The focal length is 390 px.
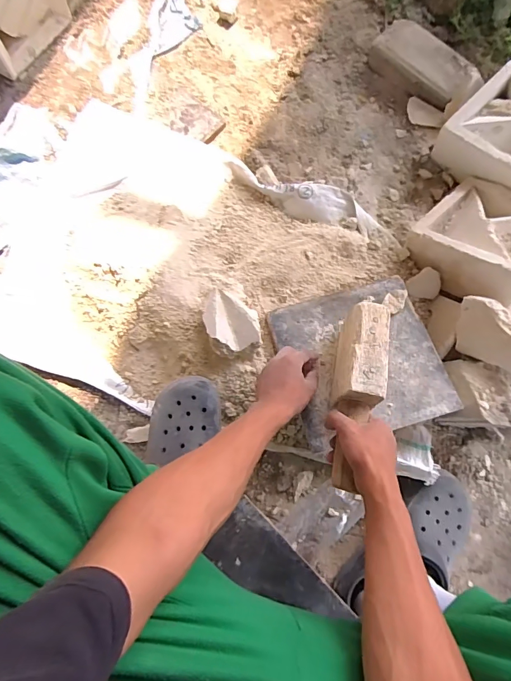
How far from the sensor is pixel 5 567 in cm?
25.3

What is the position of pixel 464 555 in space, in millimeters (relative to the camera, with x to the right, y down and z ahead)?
(337, 346, 633)

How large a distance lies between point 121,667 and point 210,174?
0.766 meters

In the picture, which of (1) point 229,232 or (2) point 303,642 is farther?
(1) point 229,232

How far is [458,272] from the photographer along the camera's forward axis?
668 millimetres

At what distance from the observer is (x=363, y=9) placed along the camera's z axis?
0.901 m

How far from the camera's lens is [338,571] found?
0.611 meters

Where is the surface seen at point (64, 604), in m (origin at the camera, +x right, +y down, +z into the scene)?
(-0.107, 0.148, 0.221)

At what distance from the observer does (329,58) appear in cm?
86.7

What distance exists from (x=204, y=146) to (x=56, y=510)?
74.1 cm

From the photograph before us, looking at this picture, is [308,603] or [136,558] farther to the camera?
[308,603]

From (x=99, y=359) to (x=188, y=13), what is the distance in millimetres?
804

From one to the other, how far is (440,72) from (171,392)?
81.4 cm

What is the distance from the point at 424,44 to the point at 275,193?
42.2 cm

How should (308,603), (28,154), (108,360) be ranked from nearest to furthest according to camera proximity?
1. (308,603)
2. (108,360)
3. (28,154)

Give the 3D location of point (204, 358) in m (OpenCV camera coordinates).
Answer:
(-0.084, 0.029, 0.652)

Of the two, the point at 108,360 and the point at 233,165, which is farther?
the point at 233,165

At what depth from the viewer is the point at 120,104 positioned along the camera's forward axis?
32.05 inches

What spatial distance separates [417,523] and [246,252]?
20.16 inches

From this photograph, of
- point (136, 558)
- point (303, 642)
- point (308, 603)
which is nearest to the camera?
point (136, 558)

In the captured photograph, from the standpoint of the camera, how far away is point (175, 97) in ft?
2.716

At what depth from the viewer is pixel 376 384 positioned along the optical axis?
504 mm

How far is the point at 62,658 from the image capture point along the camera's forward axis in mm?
197
